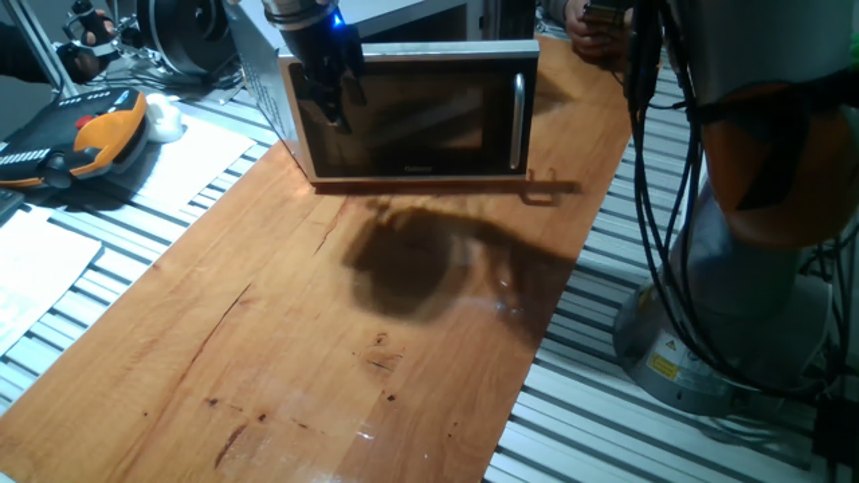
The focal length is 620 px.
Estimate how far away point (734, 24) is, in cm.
45.8
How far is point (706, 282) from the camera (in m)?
0.669
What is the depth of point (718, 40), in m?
0.472
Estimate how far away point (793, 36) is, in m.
0.445
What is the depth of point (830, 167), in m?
0.466
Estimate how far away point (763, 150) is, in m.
0.479
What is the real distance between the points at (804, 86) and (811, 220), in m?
0.105
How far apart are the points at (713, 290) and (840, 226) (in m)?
0.192
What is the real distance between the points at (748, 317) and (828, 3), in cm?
33.8
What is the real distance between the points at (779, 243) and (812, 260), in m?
0.033
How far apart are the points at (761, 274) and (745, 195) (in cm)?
8.8
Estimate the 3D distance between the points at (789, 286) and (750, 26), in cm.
32.1
